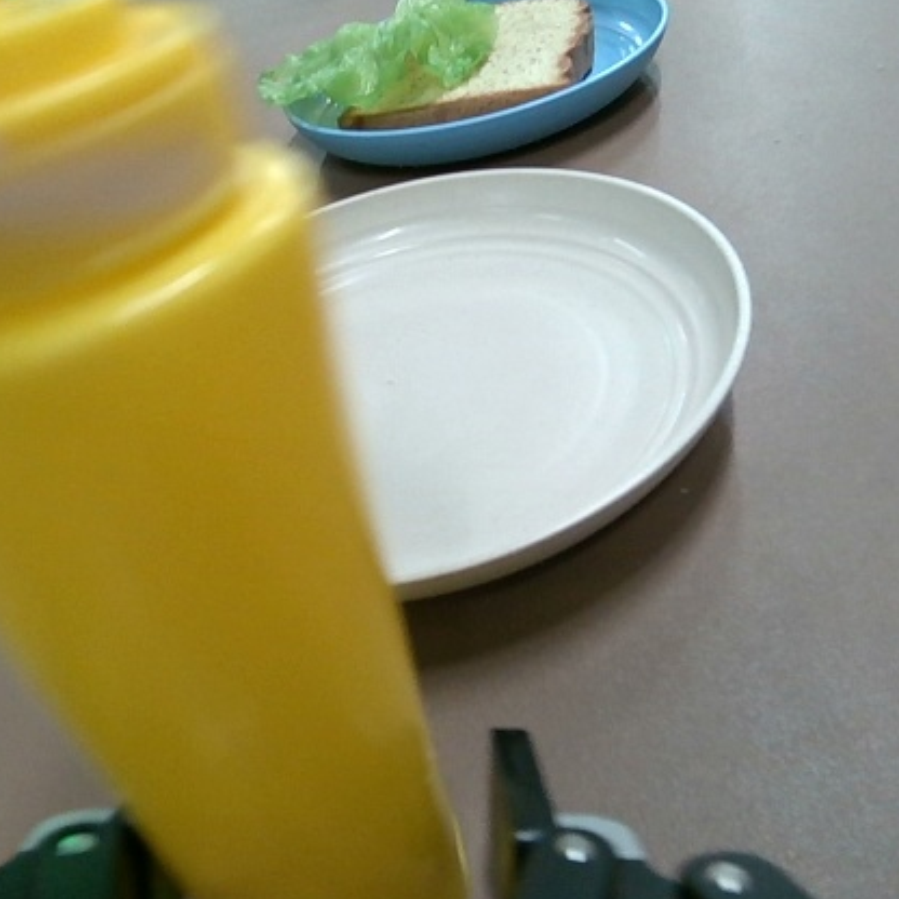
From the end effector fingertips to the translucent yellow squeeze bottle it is 126 mm.
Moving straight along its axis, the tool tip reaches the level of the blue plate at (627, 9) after 302 mm.
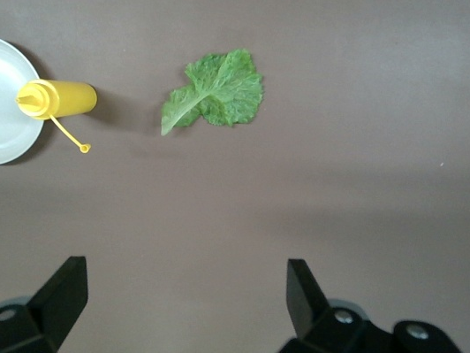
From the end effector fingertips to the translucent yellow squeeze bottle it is 304 mm.
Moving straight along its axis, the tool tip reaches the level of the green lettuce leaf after 362 mm.
